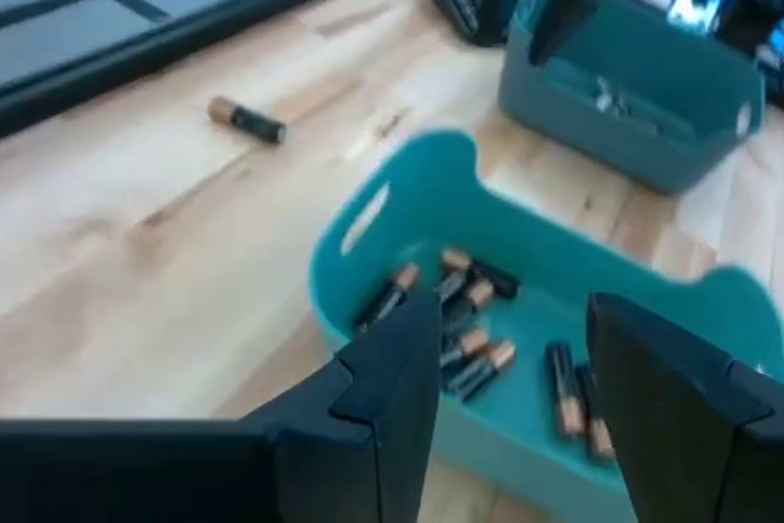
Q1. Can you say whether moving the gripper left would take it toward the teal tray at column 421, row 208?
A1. Yes

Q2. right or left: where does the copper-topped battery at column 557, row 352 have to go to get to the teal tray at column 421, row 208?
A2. Left

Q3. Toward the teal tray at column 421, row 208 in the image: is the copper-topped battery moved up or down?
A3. Up

